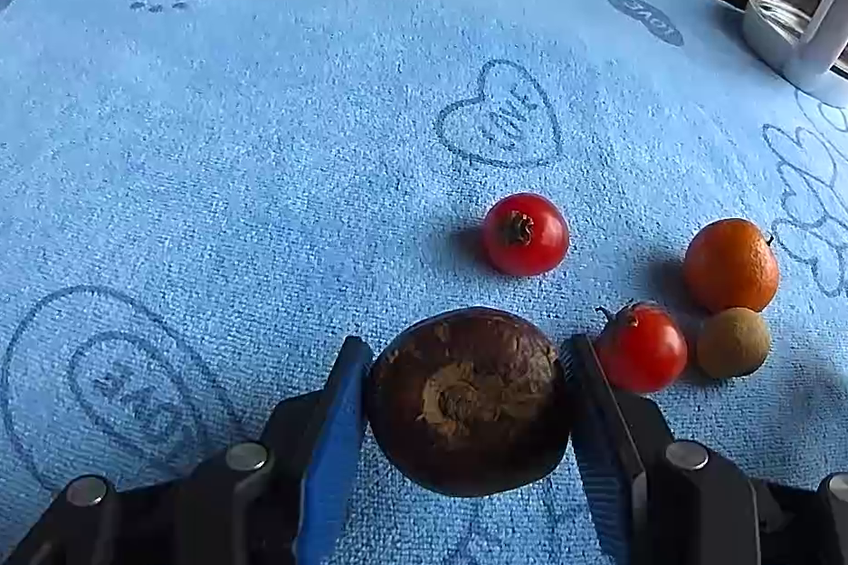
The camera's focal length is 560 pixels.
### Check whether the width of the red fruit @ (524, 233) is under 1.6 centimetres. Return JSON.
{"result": false}

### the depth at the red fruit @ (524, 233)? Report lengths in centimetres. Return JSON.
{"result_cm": 17.0}

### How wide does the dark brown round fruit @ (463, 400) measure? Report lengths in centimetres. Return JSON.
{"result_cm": 3.8}

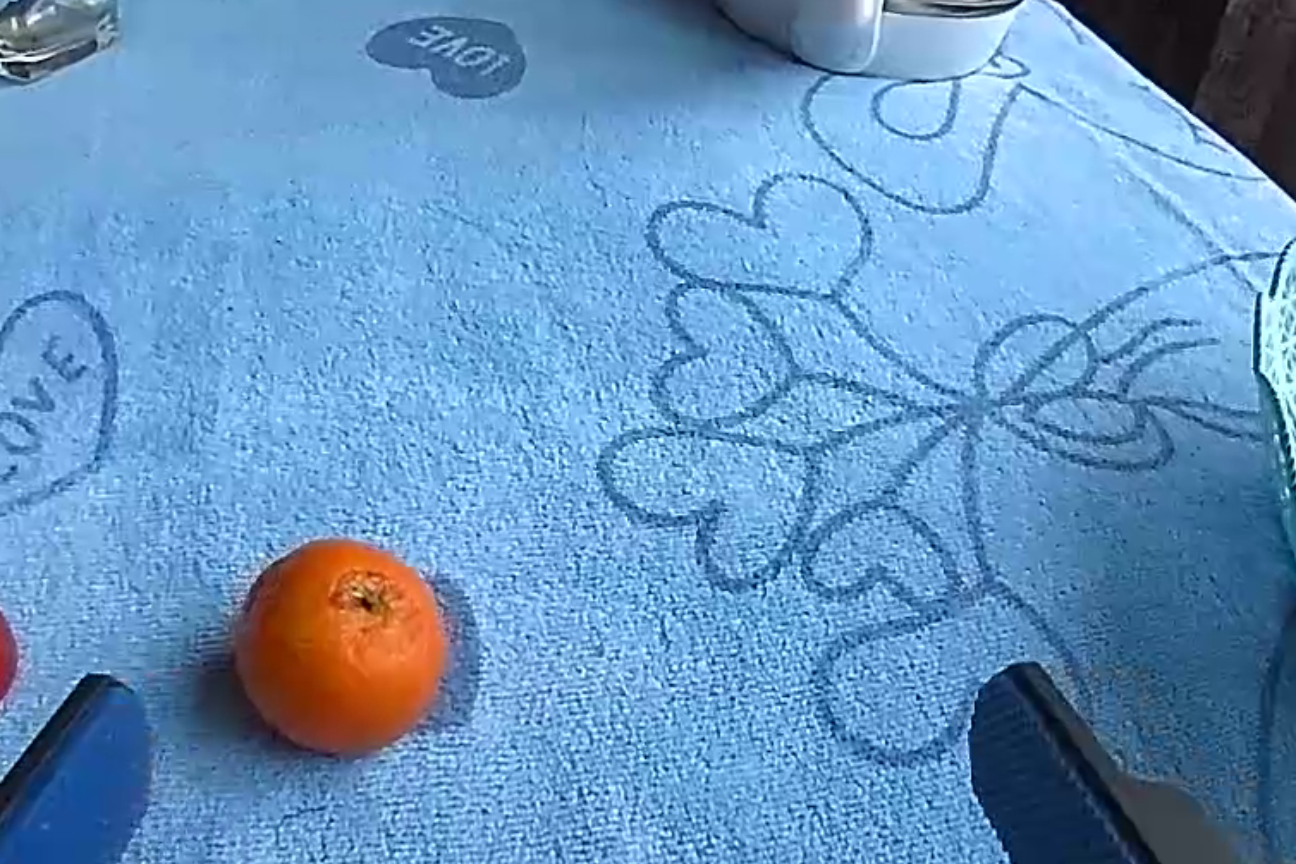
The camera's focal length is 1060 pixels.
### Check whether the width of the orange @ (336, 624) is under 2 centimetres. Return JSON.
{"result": false}

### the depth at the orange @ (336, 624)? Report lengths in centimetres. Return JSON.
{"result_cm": 17.4}

